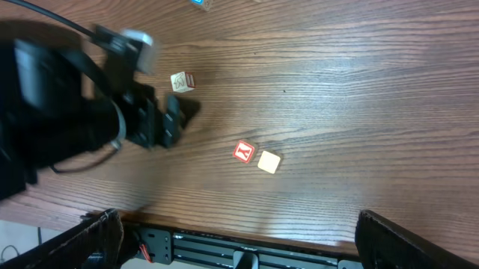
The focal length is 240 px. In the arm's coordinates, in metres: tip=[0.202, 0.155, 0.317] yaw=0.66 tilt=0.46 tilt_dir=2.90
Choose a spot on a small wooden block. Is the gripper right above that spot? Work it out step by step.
Small wooden block: at (270, 160)
Where the gripper would land: (296, 141)
Offset right in the image: about -0.038 m
Offset up in the image: about -0.029 m
Image right, in the arm's axes = (cos(yaw), sin(yaw)) = (cos(0.66), sin(0.66)) = (0.790, 0.613)
Image up, in the arm's axes = (-sin(yaw), cos(yaw)) = (-0.613, 0.790)
Move = offset right * image right + offset up * image up = -0.038 * (0.790, 0.613) + (-0.029) * (-0.613, 0.790) = (-0.012, -0.046) m
New position = tip + move = (0.202, 0.155) + (-0.012, -0.046) = (0.190, 0.109) m
Length of the move = sqrt((-0.012)^2 + (-0.046)^2) = 0.048 m
Lined up (within 0.02 m)? 0.048 >= 0.02, so no
